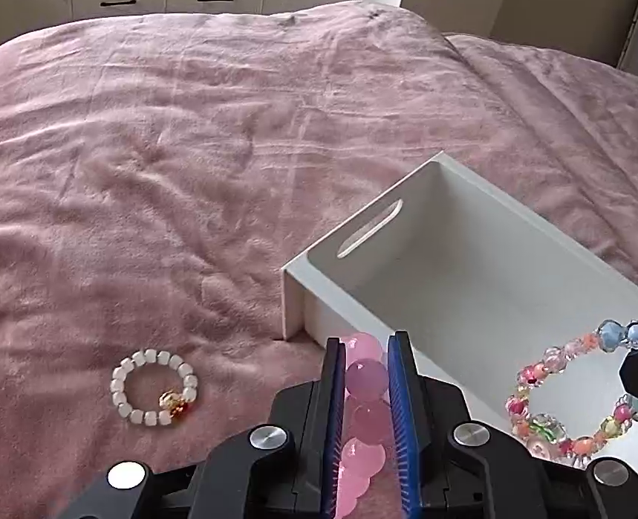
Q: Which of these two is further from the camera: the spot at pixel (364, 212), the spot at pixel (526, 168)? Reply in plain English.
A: Looks like the spot at pixel (526, 168).
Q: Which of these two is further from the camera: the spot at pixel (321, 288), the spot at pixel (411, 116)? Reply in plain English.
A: Looks like the spot at pixel (411, 116).
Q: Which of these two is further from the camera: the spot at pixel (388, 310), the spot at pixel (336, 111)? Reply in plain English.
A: Looks like the spot at pixel (336, 111).
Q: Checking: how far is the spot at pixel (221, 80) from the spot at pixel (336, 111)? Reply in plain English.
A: About 6.4 inches apart.
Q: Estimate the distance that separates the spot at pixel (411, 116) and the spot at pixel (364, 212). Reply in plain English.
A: About 10.0 inches.
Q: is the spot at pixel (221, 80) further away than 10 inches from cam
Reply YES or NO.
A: YES
